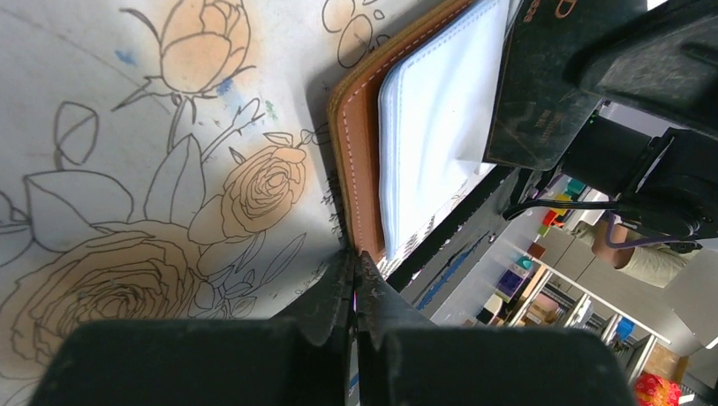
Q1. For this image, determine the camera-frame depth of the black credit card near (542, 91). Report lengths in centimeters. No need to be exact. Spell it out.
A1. fifteen centimetres

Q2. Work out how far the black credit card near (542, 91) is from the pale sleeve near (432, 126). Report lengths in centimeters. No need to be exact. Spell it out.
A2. six centimetres

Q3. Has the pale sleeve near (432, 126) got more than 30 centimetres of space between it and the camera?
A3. no

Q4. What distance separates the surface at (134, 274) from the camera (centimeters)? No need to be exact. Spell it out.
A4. eight centimetres

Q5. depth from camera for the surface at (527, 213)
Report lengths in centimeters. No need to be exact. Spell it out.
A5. forty-eight centimetres

